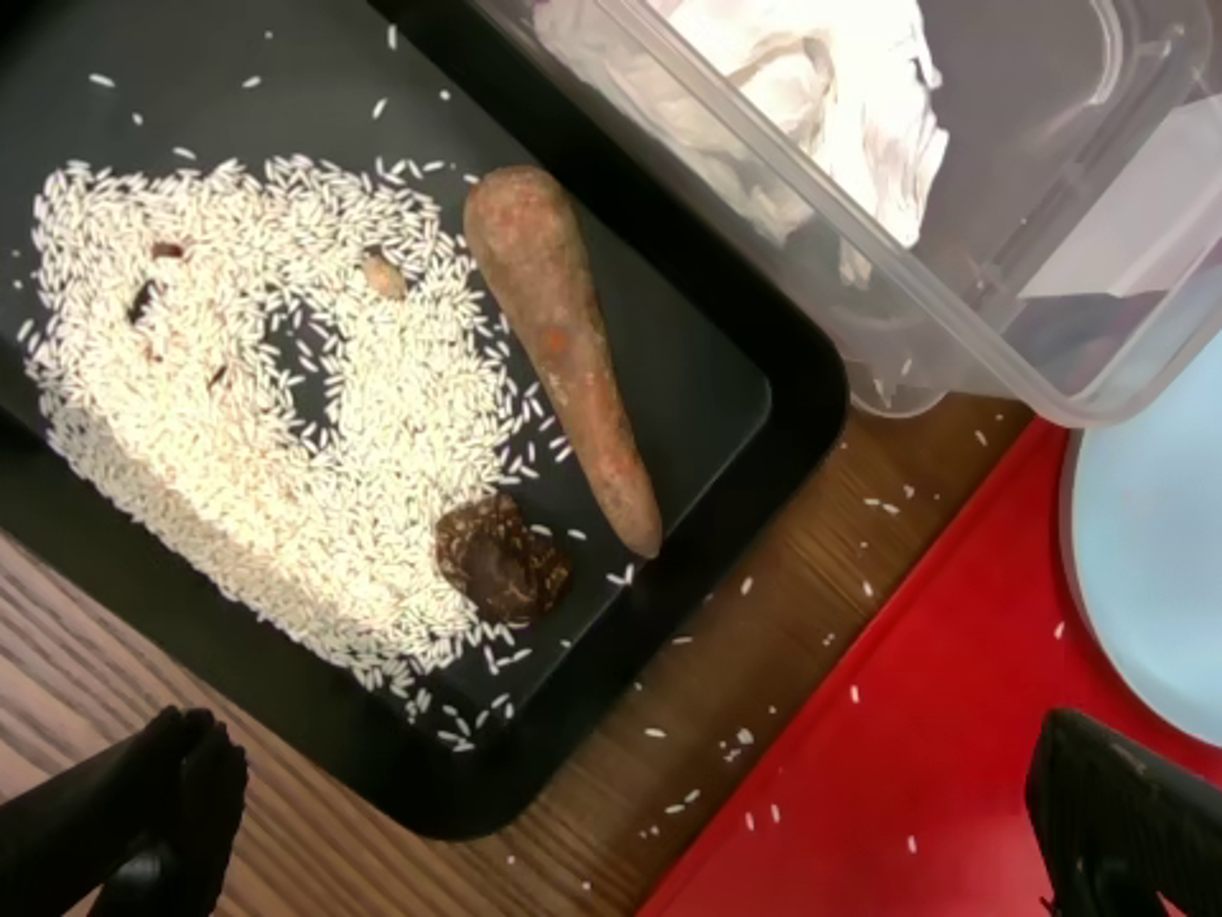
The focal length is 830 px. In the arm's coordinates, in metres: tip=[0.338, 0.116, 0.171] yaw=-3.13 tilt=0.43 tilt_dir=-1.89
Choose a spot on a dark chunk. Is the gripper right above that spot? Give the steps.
Dark chunk: pixel (500, 561)
Spot straight below the gripper: (552, 539)
Gap right in the image ~ -0.016 m
Gap up in the image ~ -0.003 m
Image right, in the arm's axes = (cos(yaw), sin(yaw)) = (cos(-3.13), sin(-3.13)) = (-1.000, -0.012)
Image up, in the arm's axes = (-sin(yaw), cos(yaw)) = (0.012, -1.000)
Move = gap right * image right + gap up * image up = -0.016 * (-1.000, -0.012) + (-0.003) * (0.012, -1.000) = (0.016, 0.003) m
Goal = tip + move = (0.338, 0.116) + (0.016, 0.003) = (0.354, 0.119) m
Length of the move = sqrt(0.016**2 + 0.003**2) = 0.016 m
Lined up (within 0.02 m)? 0.016 < 0.02, so yes
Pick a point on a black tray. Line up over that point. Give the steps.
Black tray: pixel (726, 365)
Spot straight below the gripper: (552, 539)
Gap right in the image ~ 0.058 m
Gap up in the image ~ 0.057 m
Image right, in the arm's axes = (cos(yaw), sin(yaw)) = (cos(-3.13), sin(-3.13)) = (-1.000, -0.012)
Image up, in the arm's axes = (-sin(yaw), cos(yaw)) = (0.012, -1.000)
Move = gap right * image right + gap up * image up = 0.058 * (-1.000, -0.012) + 0.057 * (0.012, -1.000) = (-0.057, -0.058) m
Goal = tip + move = (0.338, 0.116) + (-0.057, -0.058) = (0.281, 0.058) m
Length of the move = sqrt((-0.057)**2 + (-0.058)**2) = 0.081 m
Lined up to begin with (within 0.02 m)? 0.081 >= 0.02, so no
